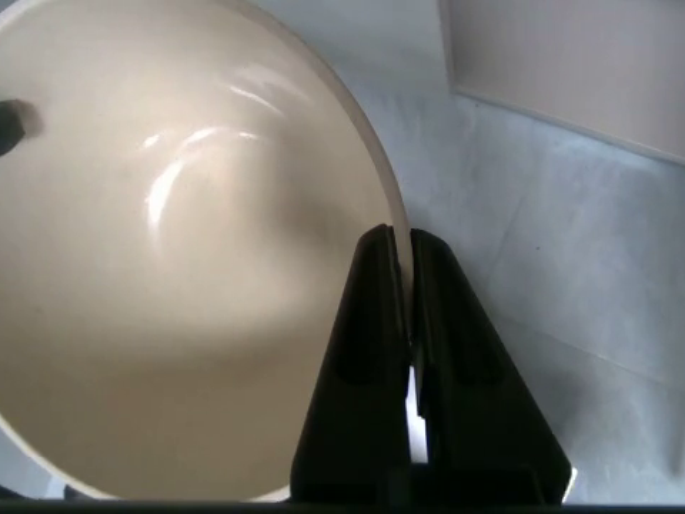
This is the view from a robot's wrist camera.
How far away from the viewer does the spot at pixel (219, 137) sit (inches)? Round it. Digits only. 7
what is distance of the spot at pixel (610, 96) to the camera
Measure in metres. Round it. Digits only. 0.47
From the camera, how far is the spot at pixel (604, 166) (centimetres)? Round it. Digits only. 58
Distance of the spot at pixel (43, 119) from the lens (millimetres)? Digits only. 169
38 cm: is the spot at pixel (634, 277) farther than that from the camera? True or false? True
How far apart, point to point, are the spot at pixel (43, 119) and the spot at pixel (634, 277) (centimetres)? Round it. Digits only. 63
